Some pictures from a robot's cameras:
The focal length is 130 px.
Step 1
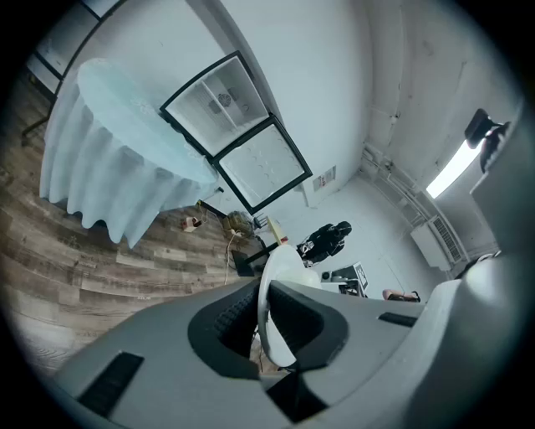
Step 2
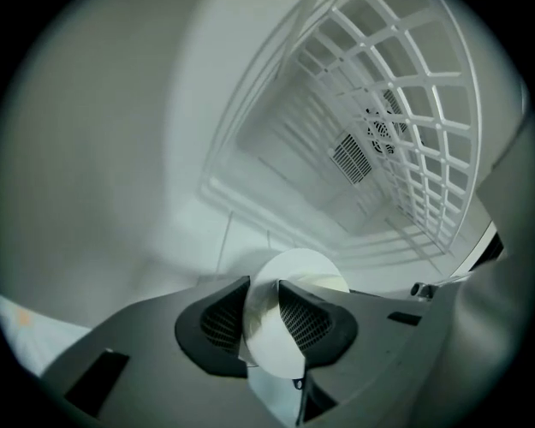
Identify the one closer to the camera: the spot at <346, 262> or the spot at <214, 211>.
spot at <214, 211>
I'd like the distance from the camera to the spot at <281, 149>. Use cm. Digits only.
18
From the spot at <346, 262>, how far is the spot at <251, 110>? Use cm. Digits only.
36
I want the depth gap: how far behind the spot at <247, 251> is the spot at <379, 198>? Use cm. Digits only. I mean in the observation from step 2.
9
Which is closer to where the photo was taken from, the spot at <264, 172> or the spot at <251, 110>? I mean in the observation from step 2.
spot at <251, 110>
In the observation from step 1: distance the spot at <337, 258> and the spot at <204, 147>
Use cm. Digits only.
268
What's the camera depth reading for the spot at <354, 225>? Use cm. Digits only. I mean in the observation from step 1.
234
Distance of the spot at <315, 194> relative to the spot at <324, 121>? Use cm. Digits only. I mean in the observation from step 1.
149
